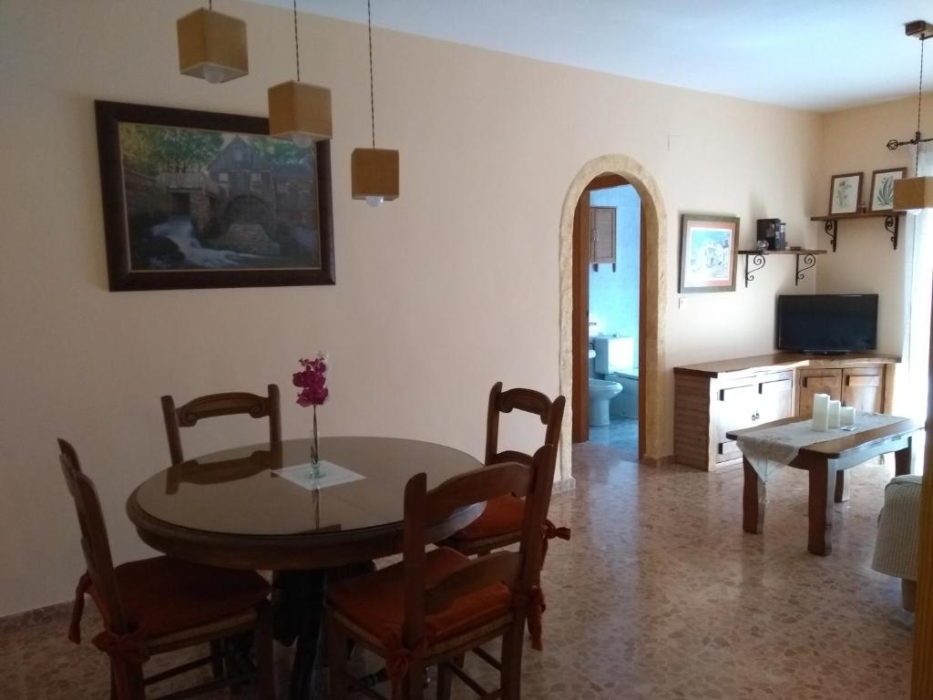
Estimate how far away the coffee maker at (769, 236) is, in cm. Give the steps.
Opposite edges: (771, 218), (771, 250)
Physical span ≈ 24.9 cm
Span in the image = 250 − 218 = 32 px
Focal length ≈ 700 px
Depth = focal length × physical span / span in the image = 700 × 24.9 / 32 = 544.7 cm
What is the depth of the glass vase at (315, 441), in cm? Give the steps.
Opposite edges: (313, 405), (316, 478)
Physical span ≈ 24.4 cm
Span in the image = √((316 − 313)² + (478 − 405)²) = 73 px
Depth = focal length × physical span / span in the image = 700 × 24.4 / 73 = 234.0 cm
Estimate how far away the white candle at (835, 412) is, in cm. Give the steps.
Opposite edges: (835, 399), (833, 428)
Physical span ≈ 16.0 cm
Span in the image = √((835 − 833)² + (428 − 399)²) = 29 px
Depth = focal length × physical span / span in the image = 700 × 16.0 / 29 = 386.2 cm
